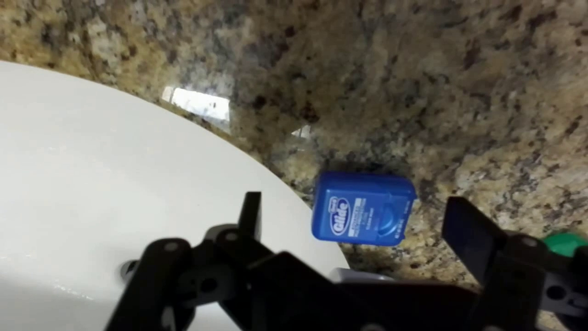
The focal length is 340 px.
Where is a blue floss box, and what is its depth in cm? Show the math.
Position in the image: (365, 209)
Edge pixels: (314, 204), (409, 212)
Size in the image = sqrt((409 - 314)^2 + (212 - 204)^2) = 95 px
Real size ≈ 5.0 cm
Depth = focal length * real size / size in the image = 340 * 5.0 / 95 = 17.9 cm
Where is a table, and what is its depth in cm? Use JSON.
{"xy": [459, 82], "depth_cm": 16.2}
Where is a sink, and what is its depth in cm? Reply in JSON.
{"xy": [115, 161], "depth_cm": 18.9}
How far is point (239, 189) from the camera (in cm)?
19.8
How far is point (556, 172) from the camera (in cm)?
18.5
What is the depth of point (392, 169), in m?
0.18
